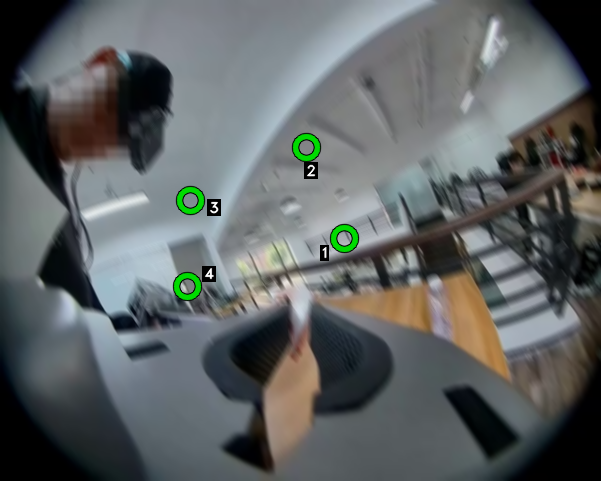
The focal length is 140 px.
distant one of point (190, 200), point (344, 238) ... point (344, 238)
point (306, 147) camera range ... 3.19 m
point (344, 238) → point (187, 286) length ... 6.32 m
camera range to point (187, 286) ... 3.93 m
